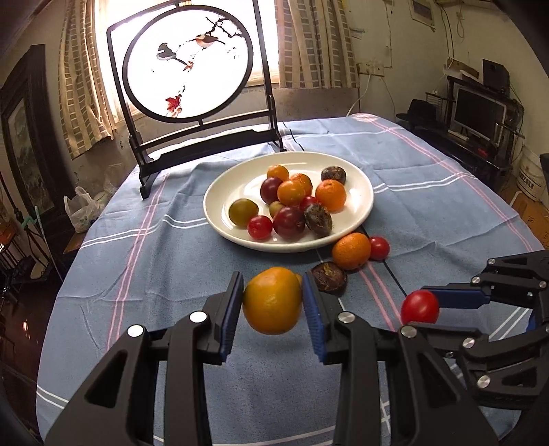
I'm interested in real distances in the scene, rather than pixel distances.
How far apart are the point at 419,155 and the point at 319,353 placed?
544 mm

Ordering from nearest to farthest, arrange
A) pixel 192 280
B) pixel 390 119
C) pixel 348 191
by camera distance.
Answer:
pixel 192 280, pixel 348 191, pixel 390 119

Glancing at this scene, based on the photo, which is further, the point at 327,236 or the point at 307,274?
the point at 327,236

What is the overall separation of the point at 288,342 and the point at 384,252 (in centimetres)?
14.3

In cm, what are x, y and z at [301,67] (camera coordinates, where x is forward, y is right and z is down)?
(79.7, 14.2, -75.7)

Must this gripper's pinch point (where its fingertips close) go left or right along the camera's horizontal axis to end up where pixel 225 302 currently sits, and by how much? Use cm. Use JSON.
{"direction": "left", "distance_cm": 2.0}

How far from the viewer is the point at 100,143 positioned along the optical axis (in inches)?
36.12

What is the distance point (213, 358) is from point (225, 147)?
0.484m

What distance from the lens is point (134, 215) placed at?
0.362 metres

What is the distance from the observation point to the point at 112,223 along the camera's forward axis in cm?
34.8

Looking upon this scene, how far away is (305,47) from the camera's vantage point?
27.70 inches

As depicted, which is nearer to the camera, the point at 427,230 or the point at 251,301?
the point at 251,301

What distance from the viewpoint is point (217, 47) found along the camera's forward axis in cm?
32.9

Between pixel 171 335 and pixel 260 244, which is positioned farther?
pixel 260 244

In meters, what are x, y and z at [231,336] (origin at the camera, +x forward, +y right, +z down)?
(0.079, -0.017, 0.046)

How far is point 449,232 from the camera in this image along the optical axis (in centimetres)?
23.3

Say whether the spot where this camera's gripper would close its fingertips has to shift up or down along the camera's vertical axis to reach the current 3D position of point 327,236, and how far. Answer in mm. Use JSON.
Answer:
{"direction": "up", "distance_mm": 22}

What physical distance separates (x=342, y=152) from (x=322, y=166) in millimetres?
129

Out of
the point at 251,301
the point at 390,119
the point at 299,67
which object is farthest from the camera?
the point at 390,119

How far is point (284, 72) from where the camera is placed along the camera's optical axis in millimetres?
826

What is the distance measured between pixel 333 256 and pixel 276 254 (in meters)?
0.072

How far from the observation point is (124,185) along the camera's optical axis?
0.476 metres

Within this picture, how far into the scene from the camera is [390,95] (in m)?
1.017

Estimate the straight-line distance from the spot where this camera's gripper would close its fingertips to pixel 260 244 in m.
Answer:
0.094

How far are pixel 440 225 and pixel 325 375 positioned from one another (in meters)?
0.270

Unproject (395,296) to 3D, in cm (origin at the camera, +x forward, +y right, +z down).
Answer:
(18.7, 13.2, 7.5)

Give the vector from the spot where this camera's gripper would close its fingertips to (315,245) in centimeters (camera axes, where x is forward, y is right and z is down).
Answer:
(8.6, 4.7, -1.4)
